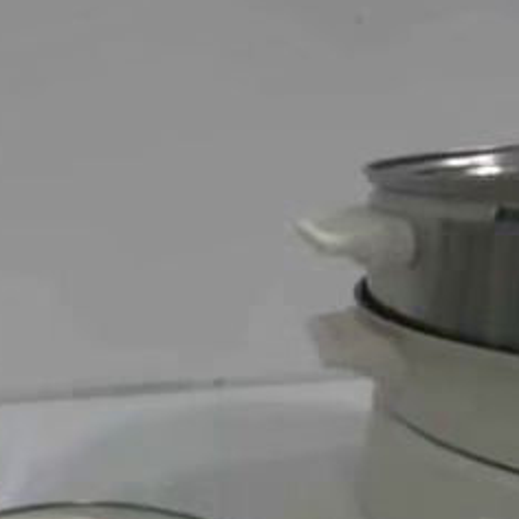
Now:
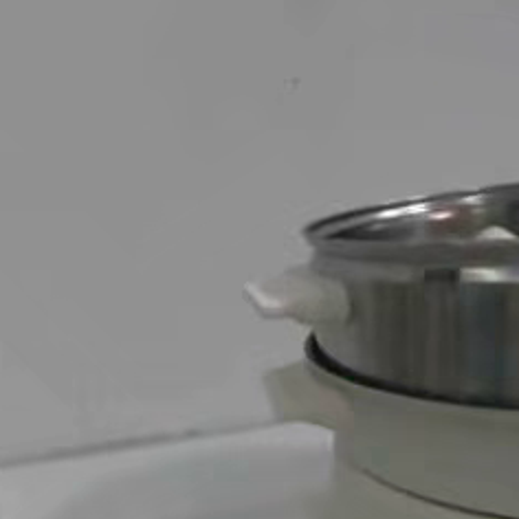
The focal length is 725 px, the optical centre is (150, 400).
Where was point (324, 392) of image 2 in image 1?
[375, 339]
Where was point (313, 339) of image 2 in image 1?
[364, 286]
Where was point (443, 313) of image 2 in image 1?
[513, 257]
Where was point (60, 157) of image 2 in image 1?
[104, 81]
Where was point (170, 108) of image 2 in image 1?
[224, 38]
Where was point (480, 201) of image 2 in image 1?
out of view
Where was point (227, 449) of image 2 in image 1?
[252, 402]
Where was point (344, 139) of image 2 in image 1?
[403, 86]
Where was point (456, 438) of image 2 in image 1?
out of view
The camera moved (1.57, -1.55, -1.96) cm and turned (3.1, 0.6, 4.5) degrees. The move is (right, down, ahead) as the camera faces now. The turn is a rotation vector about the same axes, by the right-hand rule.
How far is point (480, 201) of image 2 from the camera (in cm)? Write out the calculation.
Match in image 1: out of view, so can't triangulate
Estimated depth: about 51.6 cm
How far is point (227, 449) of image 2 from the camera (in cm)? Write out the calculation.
Match in image 1: (252, 402)
Lens distortion: small
With the camera's turn undone = (252, 402) rotated by (-3.1, -0.6, -4.5) degrees = (246, 433)
Parallax in x = 246 - 227 = 19 px
Pixels from centre = 246 - 150 = 96 px
Depth = (focal length * move right - pixels from centre * move ahead) / parallax = (725 * 1.57 - 96 * (-1.96)) / 19 = (1138.25 - (-188.16)) / 19 = 1326.41 / 19 = 69.8 cm
